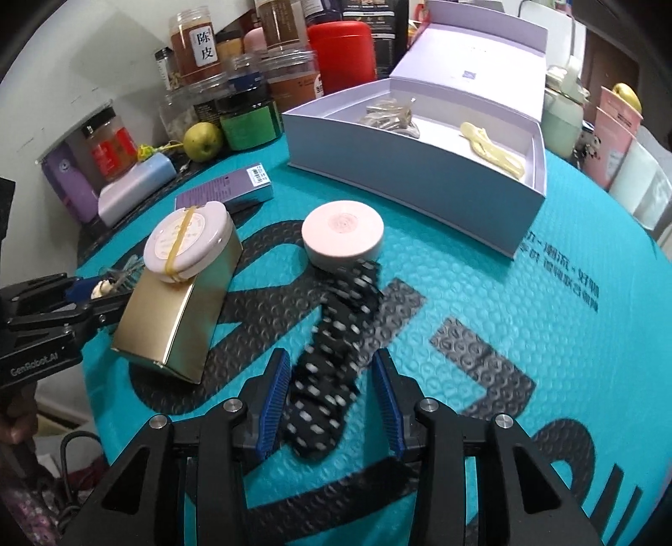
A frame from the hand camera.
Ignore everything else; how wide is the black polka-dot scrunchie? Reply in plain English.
To grasp the black polka-dot scrunchie, the gripper must open about 3 centimetres.
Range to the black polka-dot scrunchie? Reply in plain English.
The picture puts the black polka-dot scrunchie at a depth of 11 centimetres.
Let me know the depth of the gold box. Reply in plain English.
In camera coordinates, the gold box has a depth of 10 centimetres.
